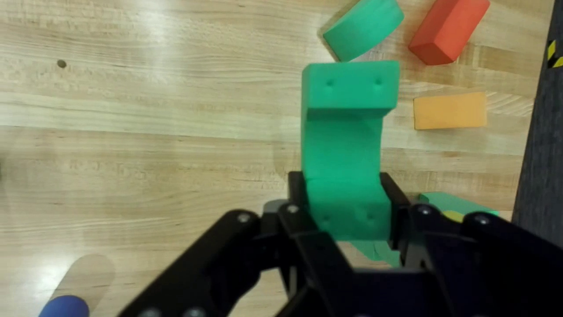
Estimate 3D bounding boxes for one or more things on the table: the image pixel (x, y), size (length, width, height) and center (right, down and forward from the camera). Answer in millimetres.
- orange rectangular block: [469, 109]; [52, 37, 49]; [185, -52, 361] mm

